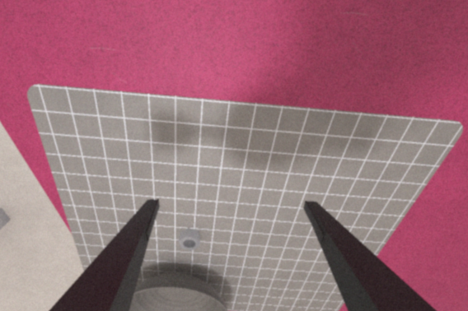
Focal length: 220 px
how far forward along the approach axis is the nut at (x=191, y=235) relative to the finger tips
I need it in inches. Approximately 3.2 inches.
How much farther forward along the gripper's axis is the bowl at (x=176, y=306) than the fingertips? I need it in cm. About 9.5 centimeters, forward only.
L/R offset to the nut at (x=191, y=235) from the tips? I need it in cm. Close to 4.3 centimeters left.
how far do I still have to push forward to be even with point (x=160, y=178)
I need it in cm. 8.9 centimeters from the fingertips.
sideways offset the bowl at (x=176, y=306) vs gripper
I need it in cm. Close to 7.8 centimeters left.
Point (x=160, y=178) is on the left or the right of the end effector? Left, judging by the image.
